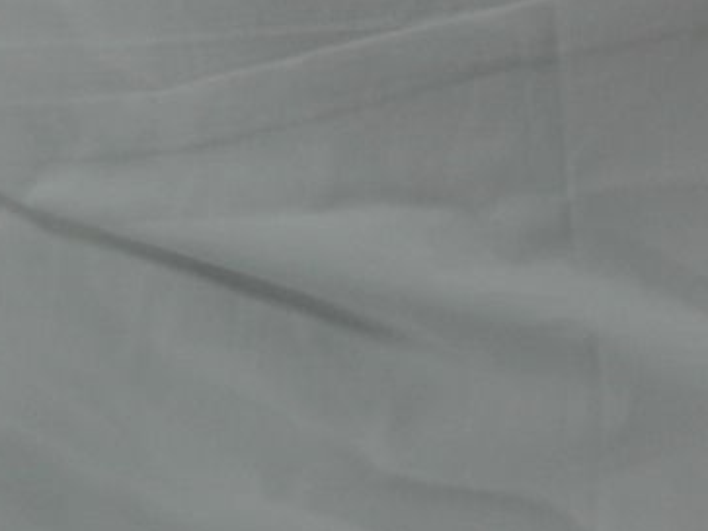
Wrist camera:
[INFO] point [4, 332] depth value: 0.347 m
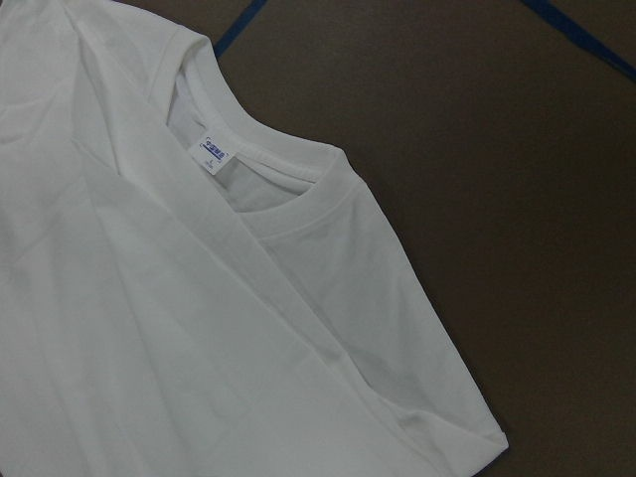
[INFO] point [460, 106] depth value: 0.295 m
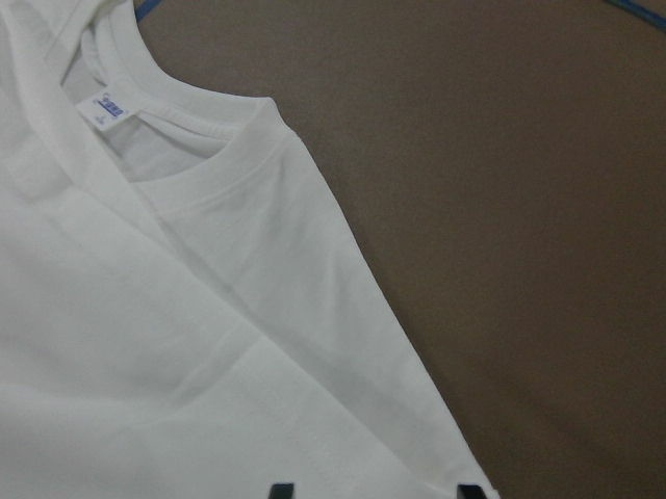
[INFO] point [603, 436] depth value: 0.172 m
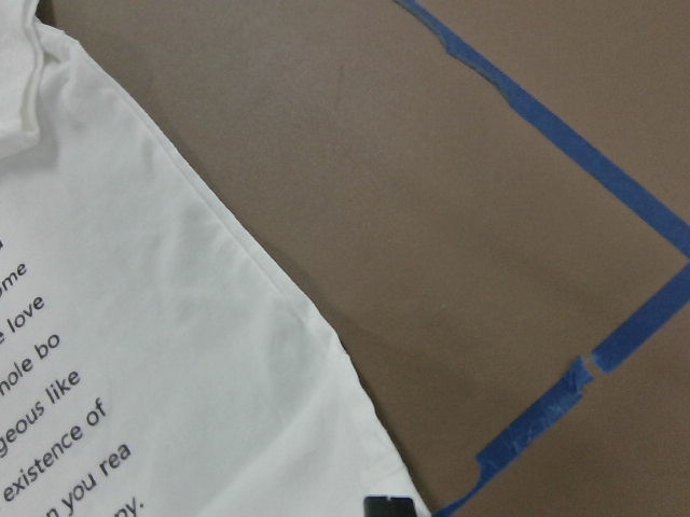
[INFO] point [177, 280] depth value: 0.240 m
